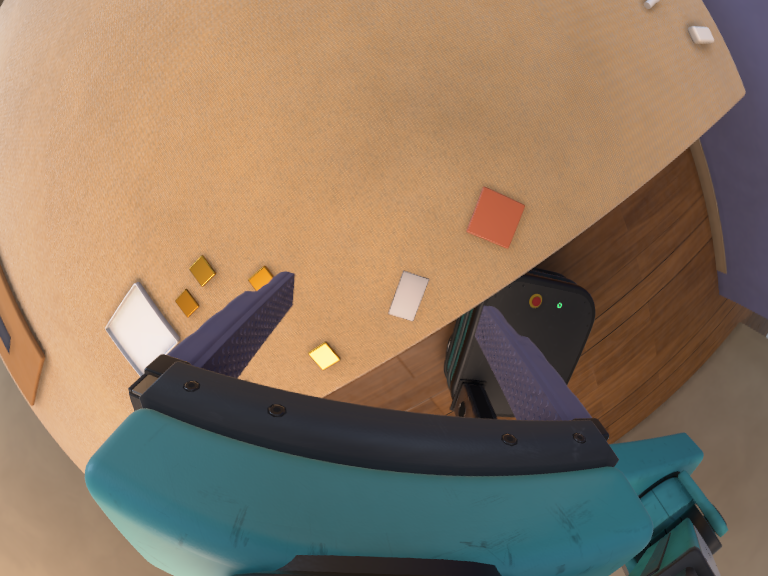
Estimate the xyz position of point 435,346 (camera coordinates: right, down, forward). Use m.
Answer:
(0.216, 0.246, 1.282)

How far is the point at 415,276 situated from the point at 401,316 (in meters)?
0.065

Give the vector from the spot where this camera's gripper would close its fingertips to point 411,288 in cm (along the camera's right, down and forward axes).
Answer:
(3.7, -1.1, 24.0)

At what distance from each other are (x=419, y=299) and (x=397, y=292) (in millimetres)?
34

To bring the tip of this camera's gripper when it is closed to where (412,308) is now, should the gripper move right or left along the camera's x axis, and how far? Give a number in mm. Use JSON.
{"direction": "right", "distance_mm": 39}

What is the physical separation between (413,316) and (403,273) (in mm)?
68

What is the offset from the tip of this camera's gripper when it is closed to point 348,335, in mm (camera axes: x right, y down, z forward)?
(-57, 61, 268)

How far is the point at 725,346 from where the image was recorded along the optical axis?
4.084 ft

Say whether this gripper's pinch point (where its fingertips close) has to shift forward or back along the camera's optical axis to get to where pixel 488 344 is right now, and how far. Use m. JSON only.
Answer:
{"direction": "back", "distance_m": 0.025}

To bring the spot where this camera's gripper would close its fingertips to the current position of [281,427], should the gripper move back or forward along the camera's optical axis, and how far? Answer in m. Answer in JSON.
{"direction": "back", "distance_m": 0.145}

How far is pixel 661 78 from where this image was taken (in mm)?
316

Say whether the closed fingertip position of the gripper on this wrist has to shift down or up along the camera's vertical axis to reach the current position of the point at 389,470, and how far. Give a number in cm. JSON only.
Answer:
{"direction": "down", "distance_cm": 2.7}

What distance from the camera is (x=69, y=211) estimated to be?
1.349ft

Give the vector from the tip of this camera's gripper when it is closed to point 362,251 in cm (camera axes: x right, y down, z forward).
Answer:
(-3.3, -6.3, 22.7)

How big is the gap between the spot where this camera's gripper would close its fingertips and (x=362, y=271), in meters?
0.241

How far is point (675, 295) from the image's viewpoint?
46.79 inches

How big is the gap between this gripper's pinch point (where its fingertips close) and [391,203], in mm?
242

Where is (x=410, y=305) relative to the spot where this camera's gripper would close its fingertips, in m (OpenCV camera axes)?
(0.036, 0.014, 0.248)

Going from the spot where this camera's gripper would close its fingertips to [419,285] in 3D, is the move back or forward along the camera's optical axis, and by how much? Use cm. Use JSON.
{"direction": "forward", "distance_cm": 23.8}

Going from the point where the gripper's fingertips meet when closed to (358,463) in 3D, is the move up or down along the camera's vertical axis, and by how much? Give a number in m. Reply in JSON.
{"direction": "down", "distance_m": 0.025}
